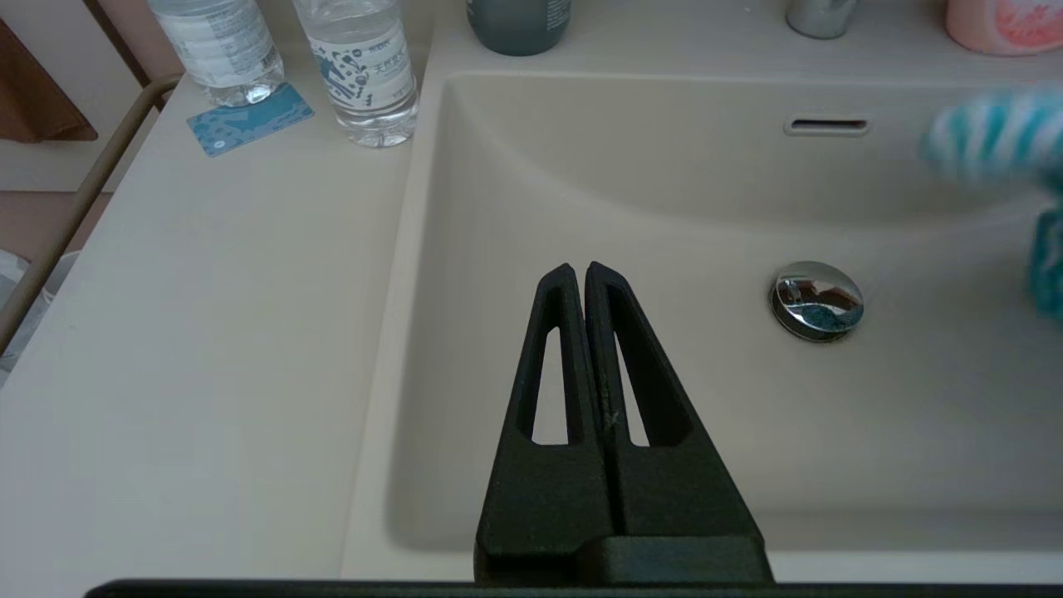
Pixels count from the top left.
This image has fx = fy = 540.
Q: Is the 3 cm finger gap wide enough to fit the chrome drain plug?
a) Yes b) No
A: b
Q: In the picture, would the pink soap bottle be moved right or left to get to the chrome drain plug?
a) left b) right
A: a
Q: Which direction in the image, down or up, should the sink basin near (887, 437) be moved toward the chrome drain plug?
a) down b) up
A: b
